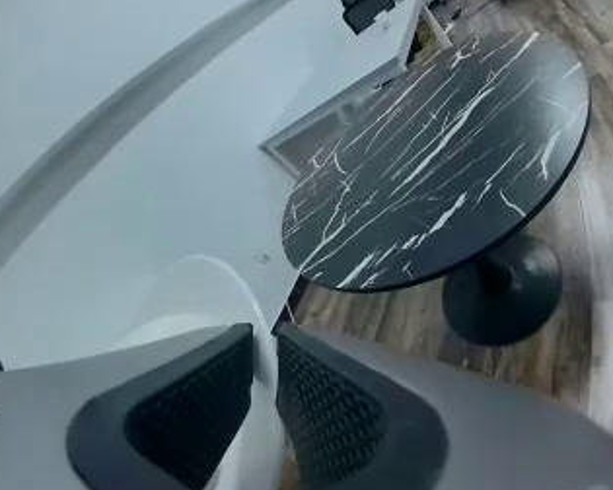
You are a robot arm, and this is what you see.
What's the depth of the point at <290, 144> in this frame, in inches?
Around 71.3 in.
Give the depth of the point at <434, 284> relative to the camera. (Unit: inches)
Around 47.8 in.
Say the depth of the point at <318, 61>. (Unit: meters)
Around 2.088 m.
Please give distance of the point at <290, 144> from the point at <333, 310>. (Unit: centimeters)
Around 103.9 cm.
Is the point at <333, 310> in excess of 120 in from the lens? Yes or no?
No.
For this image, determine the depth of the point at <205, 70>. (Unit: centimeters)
Around 144.7 cm.
